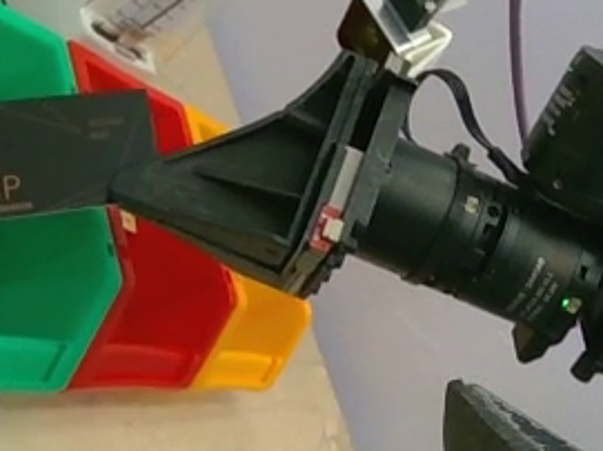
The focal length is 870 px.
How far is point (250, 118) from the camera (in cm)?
90.5
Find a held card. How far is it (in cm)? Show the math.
Position in the image: (36, 161)
Edges: (44, 97), (51, 213)
Size in the image = √((51 - 44)² + (213 - 97)²) = 116 px
Real size ≈ 5.1 cm
Distance from the camera = focal length · real size / size in the image = 870 · 5.1 / 116 = 38.2 cm
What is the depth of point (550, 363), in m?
0.789
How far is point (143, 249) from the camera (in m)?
0.549
